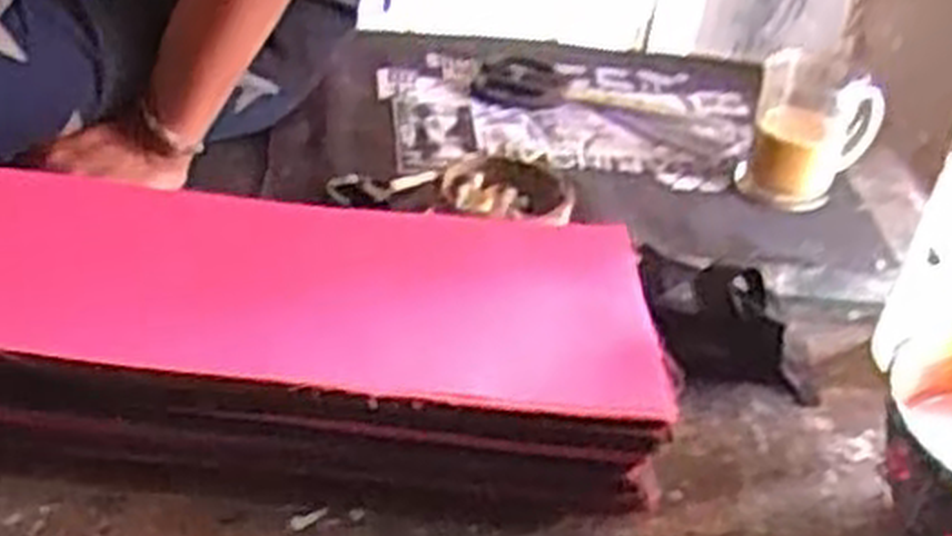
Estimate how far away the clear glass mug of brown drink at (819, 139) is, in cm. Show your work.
Edges: (832, 56), (793, 212)
Physical size ≈ 11.2 cm
Size in pixels = √((832 - 793)² + (212 - 56)²) = 161 px
Focal length ≈ 1230 px
Depth = focal length · physical size / size in pixels = 1230 · 11.2 / 161 = 85.6 cm
